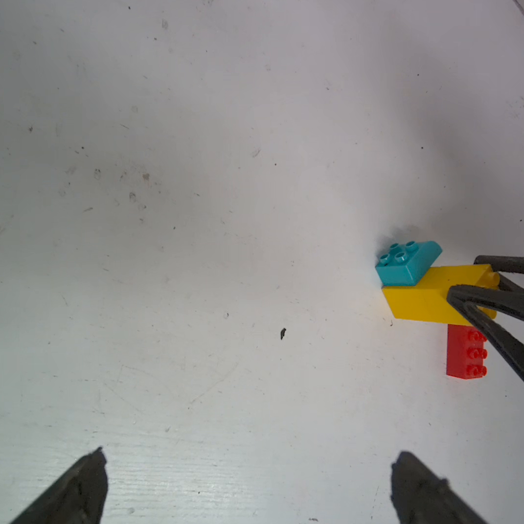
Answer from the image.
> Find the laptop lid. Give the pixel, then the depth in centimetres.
Not visible
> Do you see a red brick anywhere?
Yes
